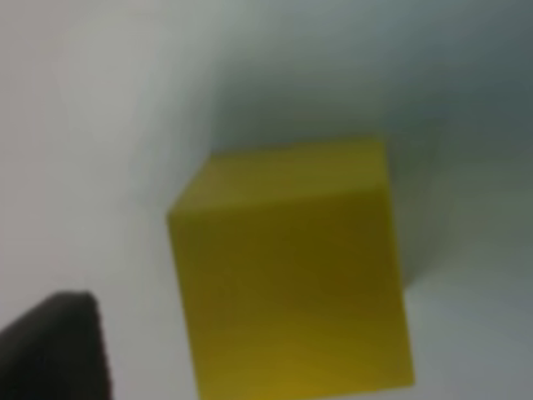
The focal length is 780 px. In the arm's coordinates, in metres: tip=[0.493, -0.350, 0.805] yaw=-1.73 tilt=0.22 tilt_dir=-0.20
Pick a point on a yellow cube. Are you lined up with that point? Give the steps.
Yellow cube: at (291, 271)
Spot straight below the gripper: (397, 273)
Error right in the image ~ -0.019 m
Error up in the image ~ 0.000 m
Image right, in the arm's axes = (cos(yaw), sin(yaw)) = (cos(-1.73), sin(-1.73)) = (-0.159, -0.987)
Image up, in the arm's axes = (-sin(yaw), cos(yaw)) = (0.987, -0.159)
Move = error right * image right + error up * image up = -0.019 * (-0.159, -0.987) + 0.000 * (0.987, -0.159) = (0.003, 0.019) m
New position = tip + move = (0.493, -0.350) + (0.003, 0.019) = (0.496, -0.331) m
Distance to move = sqrt(0.003**2 + 0.019**2) = 0.019 m
Lined up (within 0.02 m)? 0.019 < 0.02, so yes
